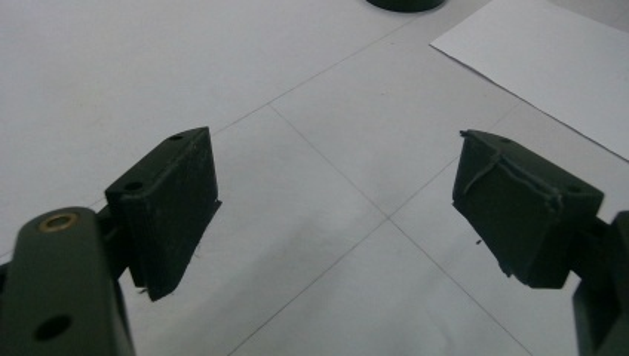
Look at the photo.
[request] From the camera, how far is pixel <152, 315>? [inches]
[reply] Approx. 5 inches.
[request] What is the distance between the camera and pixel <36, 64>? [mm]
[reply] Approx. 200 millimetres.
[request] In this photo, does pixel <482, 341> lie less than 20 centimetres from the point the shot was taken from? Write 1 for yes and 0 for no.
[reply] 1
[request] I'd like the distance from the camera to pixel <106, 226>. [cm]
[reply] Approx. 7 centimetres.
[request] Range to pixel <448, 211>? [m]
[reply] Approx. 0.15 metres.
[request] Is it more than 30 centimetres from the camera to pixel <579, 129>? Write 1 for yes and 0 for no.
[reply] 0
